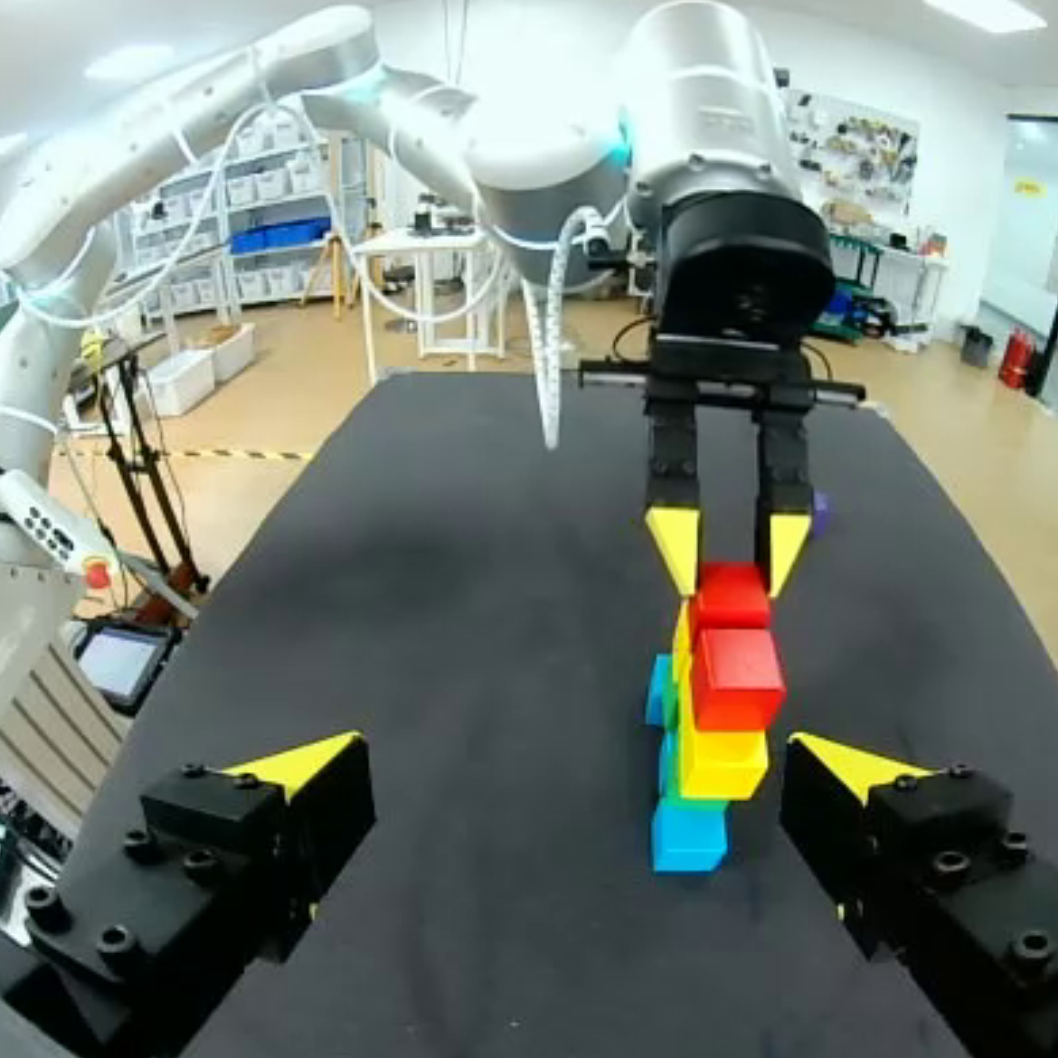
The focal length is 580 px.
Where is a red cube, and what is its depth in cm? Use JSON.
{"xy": [733, 671], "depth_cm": 20.6}
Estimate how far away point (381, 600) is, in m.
0.385
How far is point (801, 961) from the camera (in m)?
0.206
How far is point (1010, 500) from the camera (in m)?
2.095
